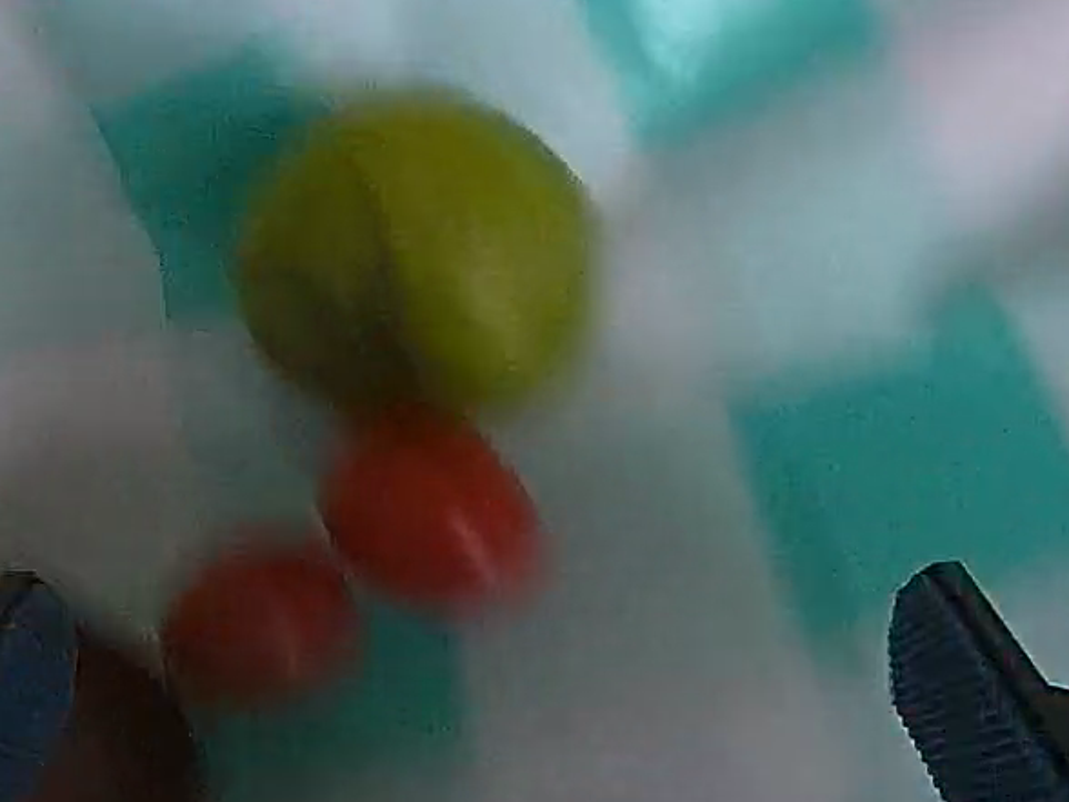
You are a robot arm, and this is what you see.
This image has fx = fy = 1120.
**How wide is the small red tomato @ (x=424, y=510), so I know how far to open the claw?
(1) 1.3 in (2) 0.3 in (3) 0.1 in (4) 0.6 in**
1

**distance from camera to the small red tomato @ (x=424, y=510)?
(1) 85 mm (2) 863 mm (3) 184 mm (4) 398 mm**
3

